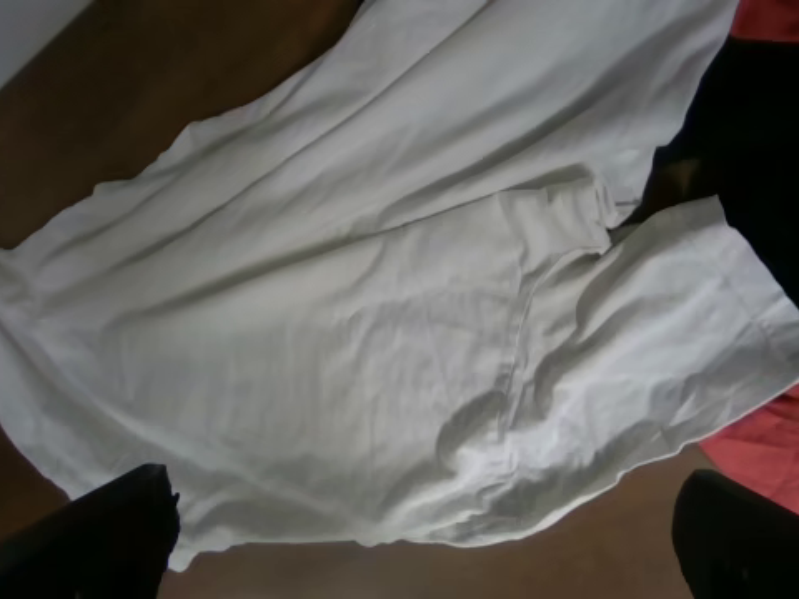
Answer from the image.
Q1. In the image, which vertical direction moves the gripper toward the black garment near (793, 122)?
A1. Up.

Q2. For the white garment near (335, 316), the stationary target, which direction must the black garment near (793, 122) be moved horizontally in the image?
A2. Left.

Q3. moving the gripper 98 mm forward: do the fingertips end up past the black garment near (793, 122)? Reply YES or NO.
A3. NO.

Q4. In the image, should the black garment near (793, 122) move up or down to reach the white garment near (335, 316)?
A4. Down.

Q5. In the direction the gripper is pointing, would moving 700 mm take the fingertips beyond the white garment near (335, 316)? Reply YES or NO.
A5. YES.

